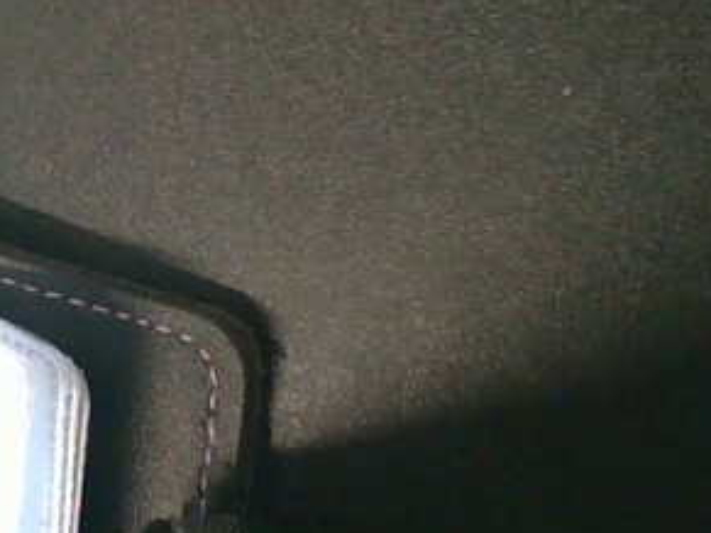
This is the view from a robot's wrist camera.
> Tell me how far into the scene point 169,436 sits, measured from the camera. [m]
Roughly 0.097 m from the viewpoint.
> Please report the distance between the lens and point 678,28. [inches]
The camera is 2.8 in from point 678,28.
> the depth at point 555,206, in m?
0.077 m.
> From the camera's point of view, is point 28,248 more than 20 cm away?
No
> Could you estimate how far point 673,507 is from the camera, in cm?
Depth: 7.7 cm.
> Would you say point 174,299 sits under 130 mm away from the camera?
Yes
